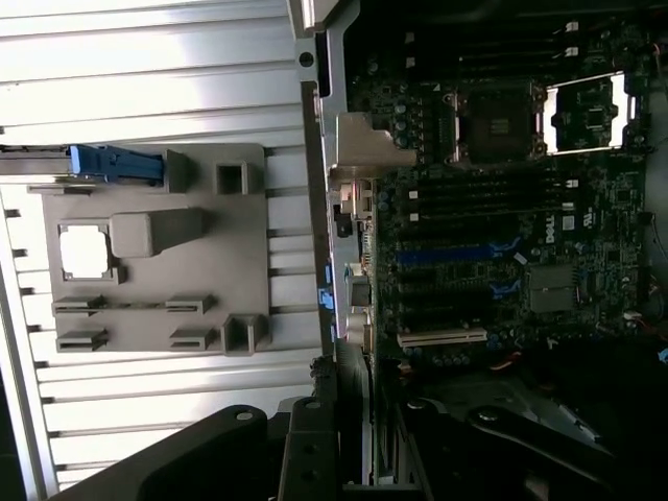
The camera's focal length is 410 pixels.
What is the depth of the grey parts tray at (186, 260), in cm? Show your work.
True size ≈ 21.8 cm
Opposite edges: (48, 253), (266, 248)
Apparent size = sqrt((266 - 48)^2 + (253 - 248)^2) = 218 px
Distance = focal length * true size / apparent size = 410 * 21.8 / 218 = 41.0 cm
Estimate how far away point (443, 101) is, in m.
0.374
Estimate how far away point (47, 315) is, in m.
0.423
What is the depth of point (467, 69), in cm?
37.0
